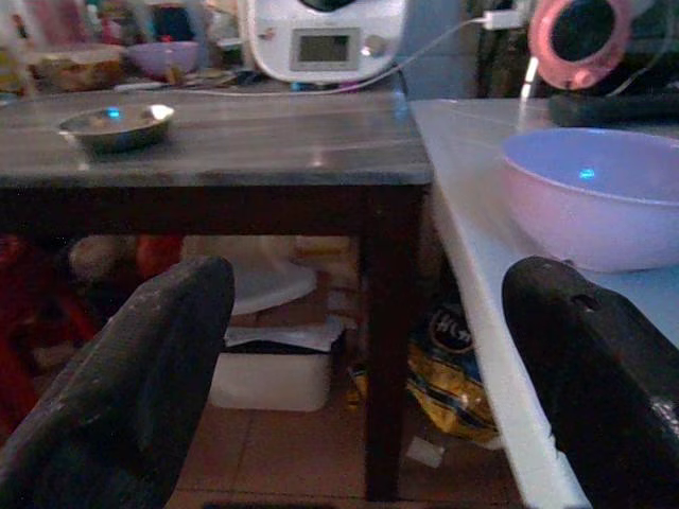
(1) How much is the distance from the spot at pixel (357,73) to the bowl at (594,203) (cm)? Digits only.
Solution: 59.7
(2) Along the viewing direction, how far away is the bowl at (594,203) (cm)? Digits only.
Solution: 23.6
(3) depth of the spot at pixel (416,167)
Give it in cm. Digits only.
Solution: 45.0
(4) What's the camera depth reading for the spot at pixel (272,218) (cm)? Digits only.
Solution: 49.1
